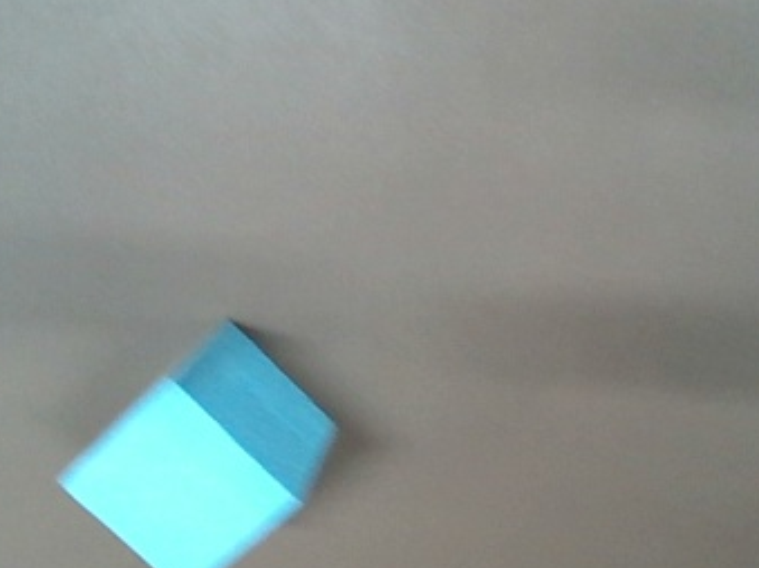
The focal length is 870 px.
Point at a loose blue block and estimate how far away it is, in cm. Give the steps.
Pixel: (195, 472)
Endpoints: (126, 545), (293, 379)
Span in pixels = sqrt((293 - 126)^2 + (545 - 379)^2) = 235 px
True span ≈ 8.3 cm
Distance from the camera = focal length * true span / span in pixels = 870 * 8.3 / 235 = 30.7 cm
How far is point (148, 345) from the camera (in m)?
0.338
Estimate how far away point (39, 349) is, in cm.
34.3
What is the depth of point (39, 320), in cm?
33.9
